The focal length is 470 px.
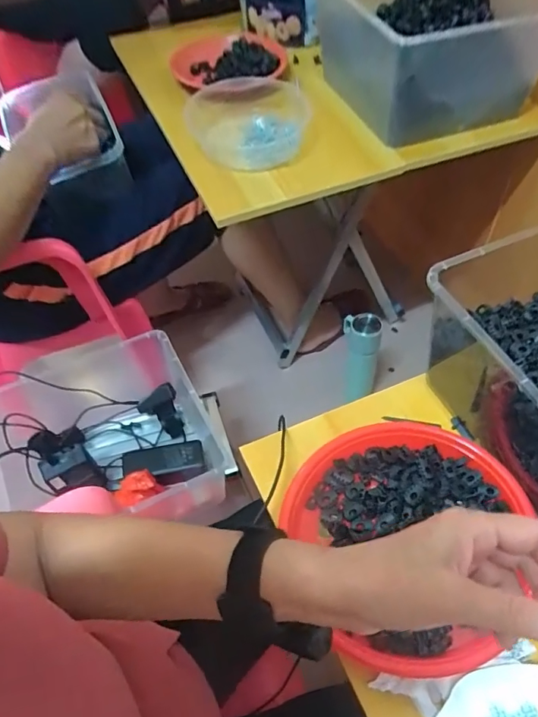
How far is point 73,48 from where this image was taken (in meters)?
1.28

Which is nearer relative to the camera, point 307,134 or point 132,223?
point 307,134

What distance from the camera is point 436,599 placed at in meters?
0.20

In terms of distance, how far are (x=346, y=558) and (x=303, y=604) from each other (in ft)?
0.12

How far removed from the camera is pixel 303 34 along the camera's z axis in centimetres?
108.1

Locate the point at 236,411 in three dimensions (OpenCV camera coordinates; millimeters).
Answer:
(-76, 165, 1245)

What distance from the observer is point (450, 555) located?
0.691ft

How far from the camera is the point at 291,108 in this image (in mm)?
907

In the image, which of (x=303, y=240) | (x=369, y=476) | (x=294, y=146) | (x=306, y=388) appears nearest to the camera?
(x=369, y=476)

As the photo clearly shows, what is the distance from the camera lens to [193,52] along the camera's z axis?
100.8 cm

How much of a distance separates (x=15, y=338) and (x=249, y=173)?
0.49 m

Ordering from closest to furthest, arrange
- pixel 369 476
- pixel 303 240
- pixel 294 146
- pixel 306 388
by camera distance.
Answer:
pixel 369 476
pixel 294 146
pixel 303 240
pixel 306 388

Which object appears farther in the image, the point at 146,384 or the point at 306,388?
the point at 306,388

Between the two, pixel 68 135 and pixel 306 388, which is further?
pixel 306 388

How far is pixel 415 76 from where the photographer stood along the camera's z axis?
2.500ft

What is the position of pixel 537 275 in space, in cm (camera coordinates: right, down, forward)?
(44.8, -12.2, 77.1)

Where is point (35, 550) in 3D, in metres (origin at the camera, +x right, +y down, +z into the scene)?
(-0.146, 0.127, 0.294)

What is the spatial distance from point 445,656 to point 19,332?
0.84 meters

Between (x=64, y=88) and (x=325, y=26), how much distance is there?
476mm

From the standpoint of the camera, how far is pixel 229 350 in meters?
1.25

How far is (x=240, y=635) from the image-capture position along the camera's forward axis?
0.53m

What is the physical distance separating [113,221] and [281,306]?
45.2 cm

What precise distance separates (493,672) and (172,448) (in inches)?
23.27
